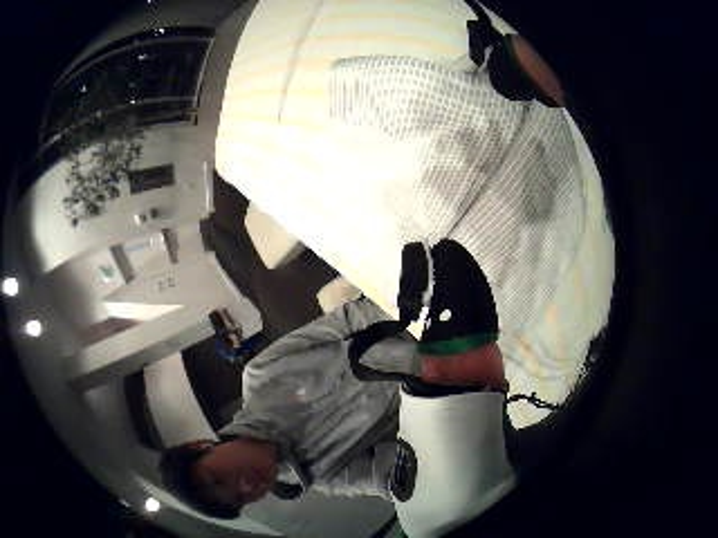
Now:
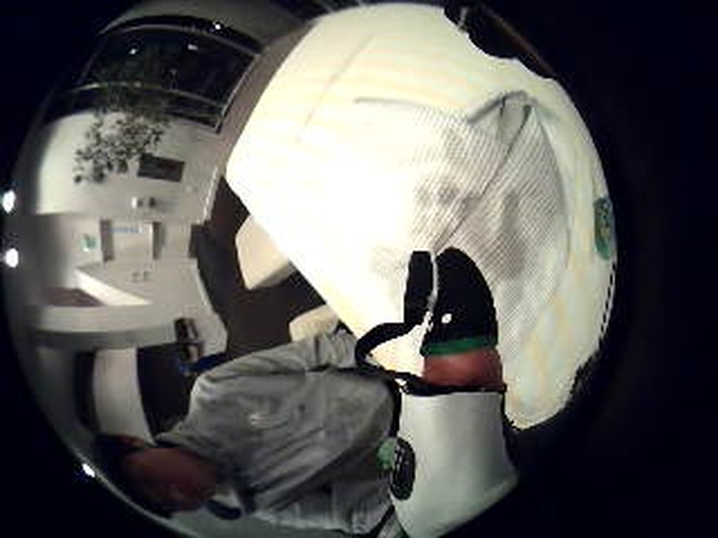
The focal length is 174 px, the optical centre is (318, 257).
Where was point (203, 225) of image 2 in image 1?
[209, 217]
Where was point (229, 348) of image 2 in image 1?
[267, 328]
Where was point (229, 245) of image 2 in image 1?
[239, 229]
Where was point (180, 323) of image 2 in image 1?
[215, 315]
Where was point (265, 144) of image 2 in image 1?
[246, 127]
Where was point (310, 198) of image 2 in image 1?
[307, 176]
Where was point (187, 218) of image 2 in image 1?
[192, 216]
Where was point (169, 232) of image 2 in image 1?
[179, 233]
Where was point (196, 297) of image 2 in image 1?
[222, 286]
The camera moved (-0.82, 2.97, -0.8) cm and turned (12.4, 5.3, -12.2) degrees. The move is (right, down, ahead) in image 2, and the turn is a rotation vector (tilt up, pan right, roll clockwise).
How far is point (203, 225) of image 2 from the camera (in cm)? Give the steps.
Same point in image 1: (209, 217)
Lens distortion: too large to triangulate
Depth: about 270.3 cm
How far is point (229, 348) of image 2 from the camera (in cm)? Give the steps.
Same point in image 1: (267, 328)
Lens distortion: too large to triangulate
Depth: about 217.0 cm
